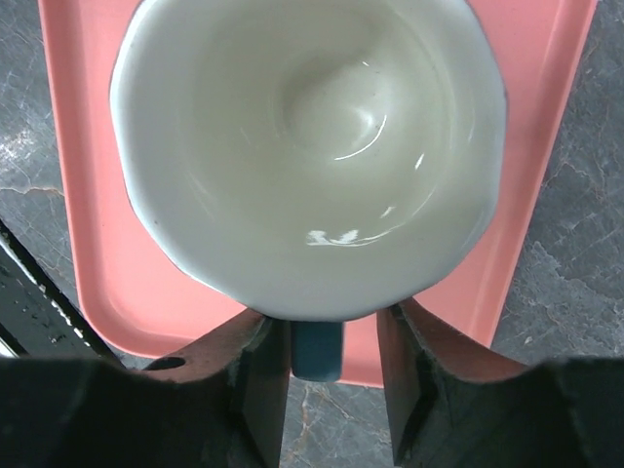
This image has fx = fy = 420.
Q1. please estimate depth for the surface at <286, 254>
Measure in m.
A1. about 0.100 m

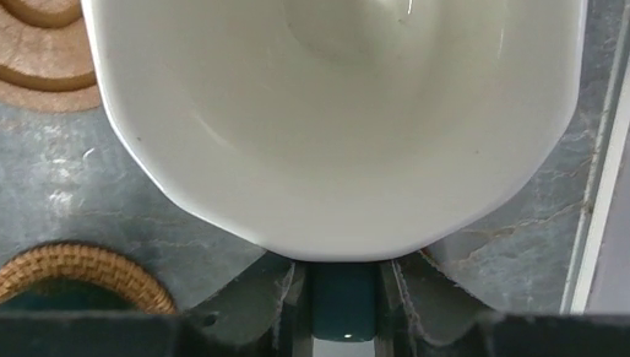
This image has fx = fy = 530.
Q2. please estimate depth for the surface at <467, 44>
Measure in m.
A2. about 0.104 m

